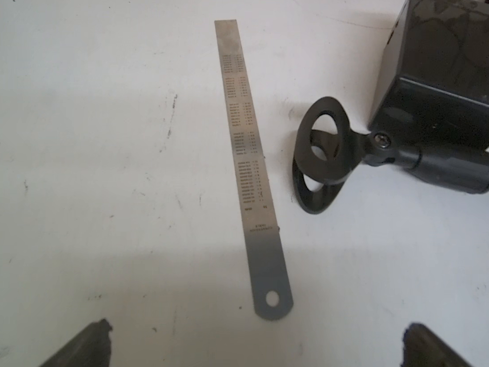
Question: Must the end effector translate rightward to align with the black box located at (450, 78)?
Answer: yes

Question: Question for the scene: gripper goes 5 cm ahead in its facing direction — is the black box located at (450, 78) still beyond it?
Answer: yes

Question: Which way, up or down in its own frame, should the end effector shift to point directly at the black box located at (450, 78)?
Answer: up

